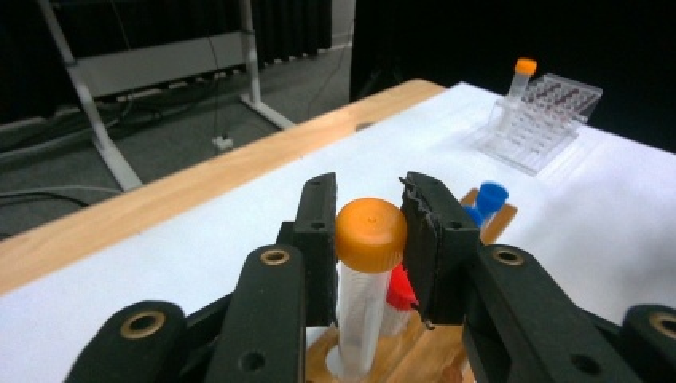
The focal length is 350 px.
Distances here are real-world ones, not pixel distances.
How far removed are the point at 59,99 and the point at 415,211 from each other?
7.222ft

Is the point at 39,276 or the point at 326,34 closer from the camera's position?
the point at 39,276

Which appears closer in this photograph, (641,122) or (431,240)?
(431,240)

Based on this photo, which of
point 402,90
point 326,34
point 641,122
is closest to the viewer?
point 402,90

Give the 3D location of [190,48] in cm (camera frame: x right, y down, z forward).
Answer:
(-66.4, -64.8, 156.2)

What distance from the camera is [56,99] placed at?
5.605ft

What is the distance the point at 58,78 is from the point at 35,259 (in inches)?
72.30

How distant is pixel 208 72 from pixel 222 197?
201.6 cm

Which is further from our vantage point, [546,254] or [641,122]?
[641,122]

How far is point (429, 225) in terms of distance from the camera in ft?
0.251

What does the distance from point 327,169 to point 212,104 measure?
1711 mm

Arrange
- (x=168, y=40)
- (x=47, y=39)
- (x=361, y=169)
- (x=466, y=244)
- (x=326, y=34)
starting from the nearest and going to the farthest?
1. (x=466, y=244)
2. (x=361, y=169)
3. (x=47, y=39)
4. (x=168, y=40)
5. (x=326, y=34)

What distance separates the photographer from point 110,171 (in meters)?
1.430

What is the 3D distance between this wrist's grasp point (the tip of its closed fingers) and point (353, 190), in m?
0.280

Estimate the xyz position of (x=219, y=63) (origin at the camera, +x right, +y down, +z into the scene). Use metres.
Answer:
(-0.577, -0.630, 1.691)

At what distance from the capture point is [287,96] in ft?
6.710

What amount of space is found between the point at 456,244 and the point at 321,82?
229.1cm

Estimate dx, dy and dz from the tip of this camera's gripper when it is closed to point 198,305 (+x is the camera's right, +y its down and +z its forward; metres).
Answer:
(-0.119, 0.083, 0.158)

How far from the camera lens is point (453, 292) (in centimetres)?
7.6

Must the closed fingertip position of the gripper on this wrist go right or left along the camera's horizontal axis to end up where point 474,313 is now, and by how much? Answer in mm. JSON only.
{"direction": "right", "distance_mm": 18}

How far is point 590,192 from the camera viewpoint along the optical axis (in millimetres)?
411

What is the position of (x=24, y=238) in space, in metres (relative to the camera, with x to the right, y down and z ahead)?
(-0.310, 0.047, 0.340)

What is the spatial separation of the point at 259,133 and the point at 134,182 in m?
0.601

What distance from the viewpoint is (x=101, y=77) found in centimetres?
139.8

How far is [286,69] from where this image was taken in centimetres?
239.9

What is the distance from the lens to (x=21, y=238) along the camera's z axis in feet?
1.116

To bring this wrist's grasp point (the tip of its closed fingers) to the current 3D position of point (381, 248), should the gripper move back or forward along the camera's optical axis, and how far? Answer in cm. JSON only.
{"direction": "back", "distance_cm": 2.7}
